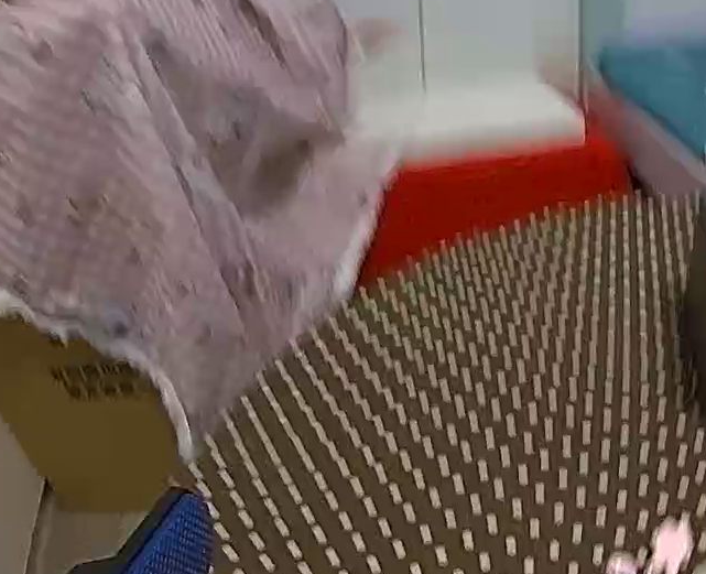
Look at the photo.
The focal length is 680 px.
Q: What's farther from the viewpoint: the point at <612, 147> or the point at <121, 299>? Use a full sentence.
A: Between the point at <612, 147> and the point at <121, 299>, the one lying at greater depth is the point at <612, 147>.
Q: What's farther from the viewpoint: the point at <267, 256> or the point at <487, 219>? Use a full sentence.
A: Between the point at <267, 256> and the point at <487, 219>, the one lying at greater depth is the point at <487, 219>.
Q: I need to know: is the point at <564, 8> over 280 cm from the camera? Reply YES or NO.
A: NO.
Q: Is the point at <393, 226> at less than 80 cm from the camera? Reply YES or NO.
A: NO.
Q: Work out how far the point at <487, 219> is from the point at <267, 256>. Use a full sentence.
A: A straight line from the point at <487, 219> to the point at <267, 256> would be 55 cm long.
